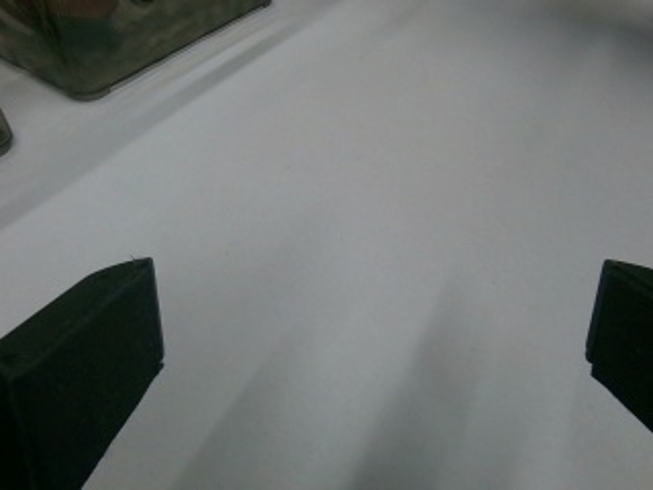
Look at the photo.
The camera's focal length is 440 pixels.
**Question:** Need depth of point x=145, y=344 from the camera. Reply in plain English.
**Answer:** The camera is 8.0 centimetres from point x=145, y=344.

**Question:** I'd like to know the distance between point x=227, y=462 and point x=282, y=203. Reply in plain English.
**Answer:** Looks like 9.7 centimetres.

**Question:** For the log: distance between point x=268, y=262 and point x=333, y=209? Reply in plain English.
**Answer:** Estimated: 3.8 centimetres.

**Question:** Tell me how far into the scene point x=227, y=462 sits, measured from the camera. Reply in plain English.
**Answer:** Maybe 11.9 centimetres.

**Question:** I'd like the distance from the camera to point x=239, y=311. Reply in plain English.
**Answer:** It's about 14.7 centimetres away.

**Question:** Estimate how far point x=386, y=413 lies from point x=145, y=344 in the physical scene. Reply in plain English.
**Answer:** I get 8.1 centimetres.

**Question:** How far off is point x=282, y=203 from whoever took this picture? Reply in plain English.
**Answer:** Looks like 17.9 centimetres.

